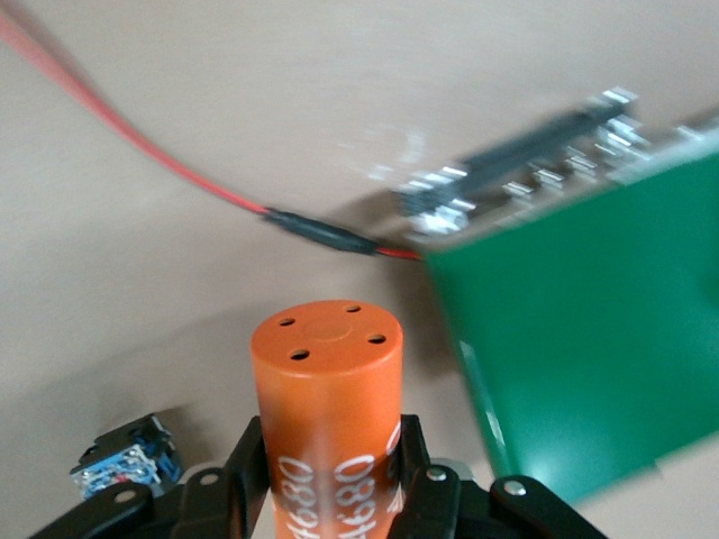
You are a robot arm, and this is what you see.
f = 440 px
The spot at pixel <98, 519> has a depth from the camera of 3.8 in.
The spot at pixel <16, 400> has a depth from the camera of 8.6 in.
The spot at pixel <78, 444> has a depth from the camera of 9.1 in.
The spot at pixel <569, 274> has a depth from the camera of 7.1 in.
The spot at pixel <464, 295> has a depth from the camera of 6.9 in.
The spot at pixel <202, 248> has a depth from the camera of 8.5 in.
